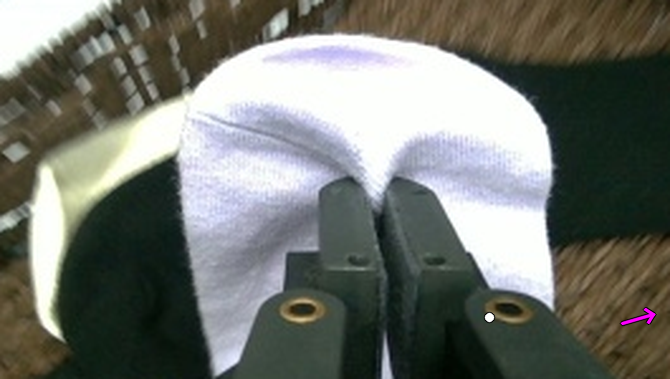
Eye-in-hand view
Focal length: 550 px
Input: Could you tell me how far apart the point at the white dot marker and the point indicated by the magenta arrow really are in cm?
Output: 14.5 cm
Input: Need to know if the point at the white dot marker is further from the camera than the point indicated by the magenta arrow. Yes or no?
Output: No
